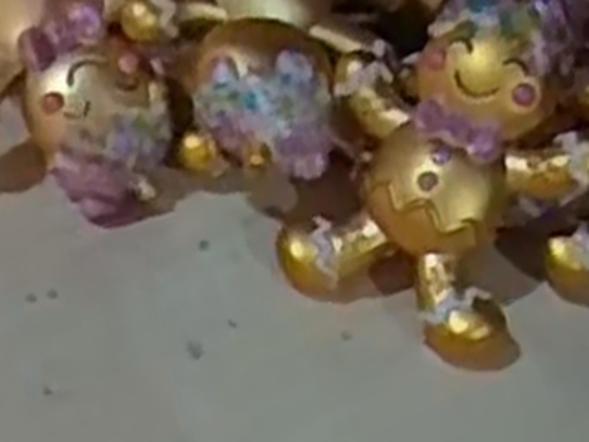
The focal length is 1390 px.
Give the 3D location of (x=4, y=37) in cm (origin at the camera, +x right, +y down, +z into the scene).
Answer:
(-9.2, -5.8, 45.4)

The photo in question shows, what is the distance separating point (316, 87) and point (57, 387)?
0.405 ft

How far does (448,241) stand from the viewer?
0.429 meters

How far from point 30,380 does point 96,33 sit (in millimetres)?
121

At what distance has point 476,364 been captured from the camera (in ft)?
1.415

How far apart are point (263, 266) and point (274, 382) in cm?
5.2

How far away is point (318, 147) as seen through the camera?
0.441 meters

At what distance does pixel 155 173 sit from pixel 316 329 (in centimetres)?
8.0

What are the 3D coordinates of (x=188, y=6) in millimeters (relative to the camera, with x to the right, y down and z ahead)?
(-34, -68, 455)

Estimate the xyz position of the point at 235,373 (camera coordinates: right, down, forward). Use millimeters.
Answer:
(-18, 46, 417)

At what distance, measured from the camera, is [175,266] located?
45.2cm

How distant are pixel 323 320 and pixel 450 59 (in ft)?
0.297

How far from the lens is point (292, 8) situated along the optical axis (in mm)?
472

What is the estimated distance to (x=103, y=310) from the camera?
43.0cm

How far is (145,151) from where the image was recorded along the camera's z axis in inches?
18.06

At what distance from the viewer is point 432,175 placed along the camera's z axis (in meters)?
0.426

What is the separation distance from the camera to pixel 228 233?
46.7 cm

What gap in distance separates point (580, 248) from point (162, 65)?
0.510ft
